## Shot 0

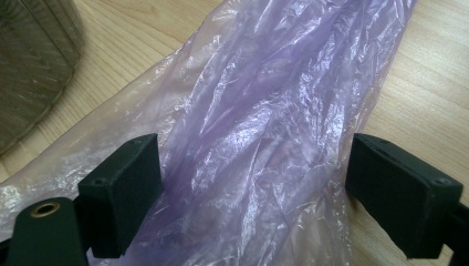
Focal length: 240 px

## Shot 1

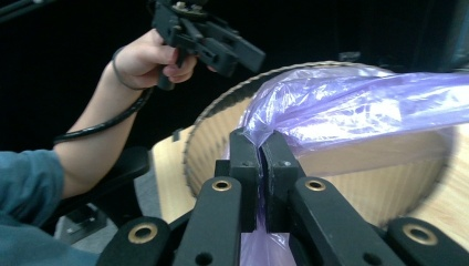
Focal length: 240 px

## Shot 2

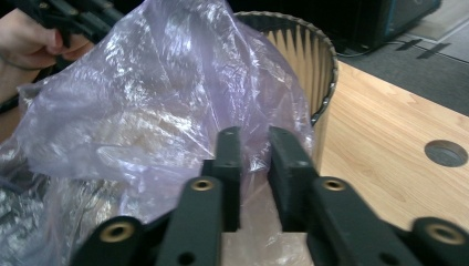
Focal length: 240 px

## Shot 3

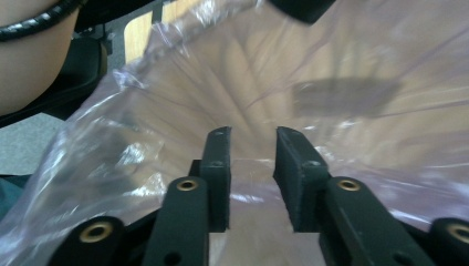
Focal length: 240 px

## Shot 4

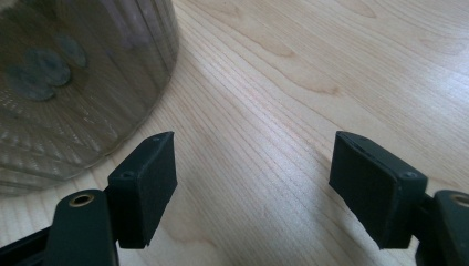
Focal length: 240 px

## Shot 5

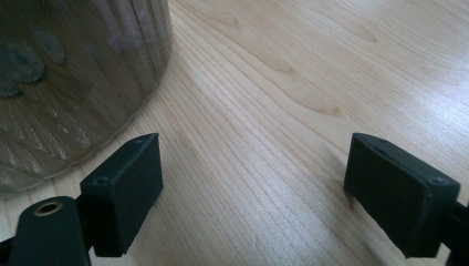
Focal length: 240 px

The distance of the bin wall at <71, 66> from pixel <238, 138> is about 0.071 metres.
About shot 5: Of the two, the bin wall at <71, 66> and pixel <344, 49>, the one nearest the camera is the bin wall at <71, 66>.
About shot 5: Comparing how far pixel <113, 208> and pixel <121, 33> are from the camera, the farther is pixel <121, 33>.
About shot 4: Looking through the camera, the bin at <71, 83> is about 0.094 metres away.
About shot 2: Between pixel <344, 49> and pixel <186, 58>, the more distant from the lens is pixel <344, 49>.
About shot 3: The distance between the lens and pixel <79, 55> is 0.331 metres.
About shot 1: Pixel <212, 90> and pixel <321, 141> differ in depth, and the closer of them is pixel <321, 141>.
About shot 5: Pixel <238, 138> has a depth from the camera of 0.113 metres.
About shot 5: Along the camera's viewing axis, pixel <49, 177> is 0.103 metres out.
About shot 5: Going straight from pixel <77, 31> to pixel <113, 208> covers 0.059 metres.
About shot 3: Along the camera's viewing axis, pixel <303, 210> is 0.075 metres out.
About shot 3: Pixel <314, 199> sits 0.073 metres from the camera.
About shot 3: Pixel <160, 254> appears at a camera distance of 0.047 metres.
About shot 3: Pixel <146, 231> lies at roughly 0.064 metres from the camera.
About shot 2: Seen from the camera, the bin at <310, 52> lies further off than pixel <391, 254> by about 0.151 metres.
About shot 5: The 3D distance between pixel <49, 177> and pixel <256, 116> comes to 0.096 metres.
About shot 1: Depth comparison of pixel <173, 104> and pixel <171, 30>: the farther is pixel <173, 104>.
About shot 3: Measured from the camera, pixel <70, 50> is 0.335 metres away.
